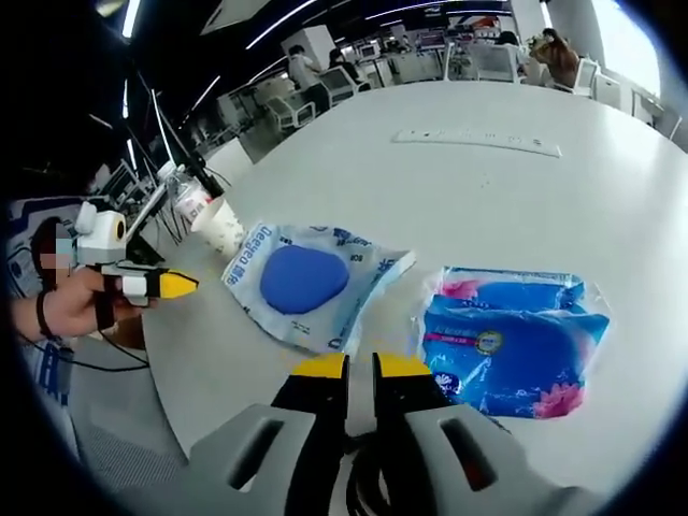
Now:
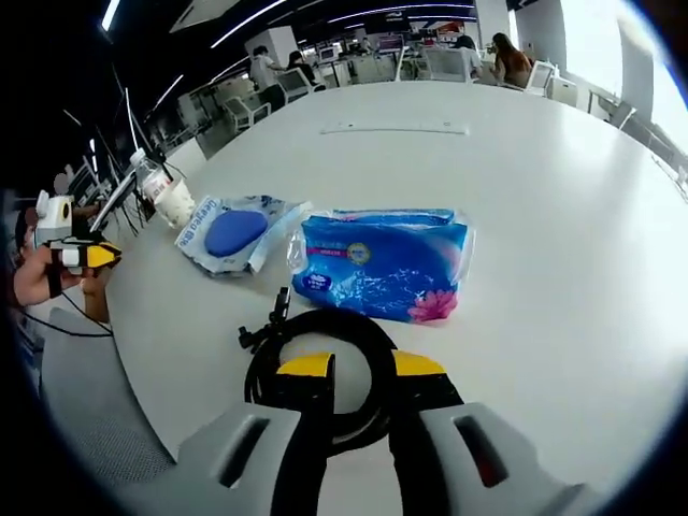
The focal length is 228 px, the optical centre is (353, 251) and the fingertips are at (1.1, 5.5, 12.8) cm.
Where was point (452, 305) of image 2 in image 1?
[577, 402]
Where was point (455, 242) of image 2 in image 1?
[591, 332]
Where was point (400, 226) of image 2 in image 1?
[542, 314]
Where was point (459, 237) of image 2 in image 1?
[598, 328]
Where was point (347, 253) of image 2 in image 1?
[475, 341]
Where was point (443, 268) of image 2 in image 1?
[574, 361]
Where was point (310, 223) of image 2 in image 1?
[436, 307]
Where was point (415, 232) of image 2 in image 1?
[557, 322]
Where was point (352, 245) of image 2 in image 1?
[483, 334]
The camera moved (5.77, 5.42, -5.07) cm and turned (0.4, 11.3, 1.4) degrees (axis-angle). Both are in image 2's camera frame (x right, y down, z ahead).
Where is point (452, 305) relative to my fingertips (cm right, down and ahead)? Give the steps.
Match in image 1: (577, 402)
Lens distortion: too large to triangulate
Depth ~ 13.4 cm
Right of the camera ~ 6.3 cm
Down from the camera ~ 3.5 cm
From the fingertips = (right, down, depth) - fingertips = (6.3, 3.5, 13.4) - (1.1, 5.5, 12.8) = (5.2, -2.0, 0.6) cm
If I closed now, would that point be between the fingertips? no
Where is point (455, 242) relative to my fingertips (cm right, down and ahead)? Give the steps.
Match in image 1: (591, 332)
Lens distortion: too large to triangulate
Depth ~ 14.8 cm
Right of the camera ~ 7.1 cm
Down from the camera ~ -0.6 cm
From the fingertips = (right, down, depth) - fingertips = (7.1, -0.6, 14.8) - (1.1, 5.5, 12.8) = (6.0, -6.1, 2.0) cm
If I closed now, would that point be between the fingertips? no
